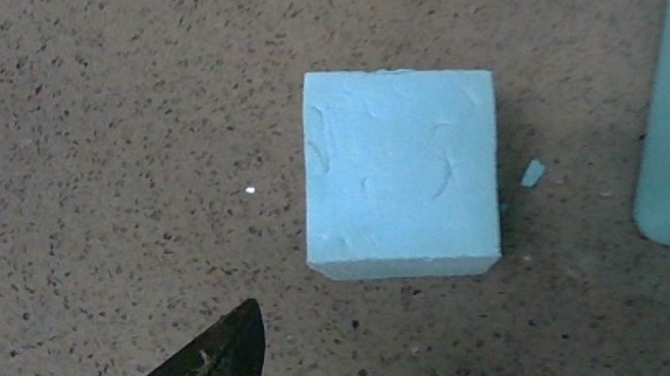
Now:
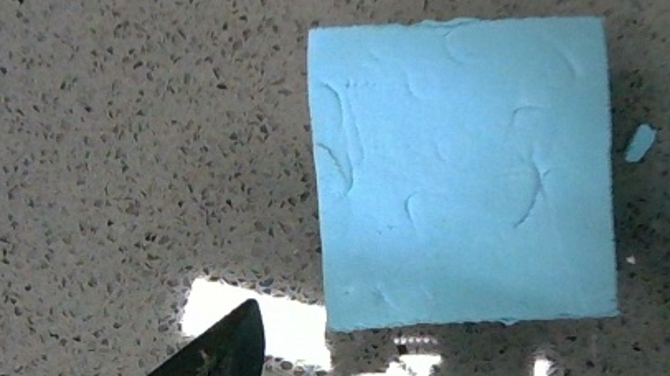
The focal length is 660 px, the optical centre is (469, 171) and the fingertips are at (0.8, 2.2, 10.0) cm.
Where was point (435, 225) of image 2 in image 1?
[381, 196]
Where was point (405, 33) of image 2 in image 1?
[366, 77]
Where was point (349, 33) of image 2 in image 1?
[331, 76]
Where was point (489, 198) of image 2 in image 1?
[417, 180]
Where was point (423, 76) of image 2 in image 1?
[376, 104]
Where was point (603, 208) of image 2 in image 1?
[490, 188]
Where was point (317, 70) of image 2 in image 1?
[309, 97]
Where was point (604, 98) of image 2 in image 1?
[492, 119]
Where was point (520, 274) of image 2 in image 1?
[436, 228]
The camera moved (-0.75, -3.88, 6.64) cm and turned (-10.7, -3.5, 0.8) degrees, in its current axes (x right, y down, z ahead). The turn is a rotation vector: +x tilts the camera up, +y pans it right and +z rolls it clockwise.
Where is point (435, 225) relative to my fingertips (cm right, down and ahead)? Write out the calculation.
Same point in image 1: (381, 196)
Lens distortion: small
Corrected for the turn = (381, 196) rotated by (10.7, 3.5, -0.8) degrees = (421, 73)
Shift in y = 73 - 225 = -152 px
Pixels from centre = 73 - 171 = -98 px
Depth = (focal length · move down - pixels from centre · move ahead) / shift = (660 · (-3.88) - (-98) · 6.64) / (-152) = (-2560.8 - (-650.72)) / (-152) = -1910.08 / (-152) = 12.6 cm
Right of the camera = (x - centre x) · depth / focal length = (435 - 469) · 12.6 / 660 = -0.6 cm
Down from the camera = (y - centre y) · depth / focal length = (225 - 171) · 12.6 / 660 = 1.0 cm
Offset = (right, down, depth) - fingertips = (-0.6, 1.0, 12.6) - (0.8, 2.2, 10.0) = (-1.4, -1.2, 2.6) cm
Between the fingers? no
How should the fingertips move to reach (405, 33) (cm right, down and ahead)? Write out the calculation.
Same point in image 1: (366, 77)
Lens distortion: small
Corrected for the turn = (366, 77) rotated by (10.7, 3.5, -0.8) degrees = (401, -51)
Shift in y = -51 - 33 = -84 px
Pixels from centre = -51 - 171 = -222 px
Depth = (focal length · move down - pixels from centre · move ahead) / shift = (660 · (-3.88) - (-222) · 6.64) / (-84) = (-2560.8 - (-1474.08)) / (-84) = -1086.72 / (-84) = 12.9 cm
Right of the camera = (x - centre x) · depth / focal length = (405 - 469) · 12.9 / 660 = -1.3 cm
Down from the camera = (y - centre y) · depth / focal length = (33 - 171) · 12.9 / 660 = -2.7 cm
Offset = (right, down, depth) - fingertips = (-1.3, -2.7, 12.9) - (0.8, 2.2, 10.0) = (-2.1, -4.9, 2.9) cm
Between the fingers? no
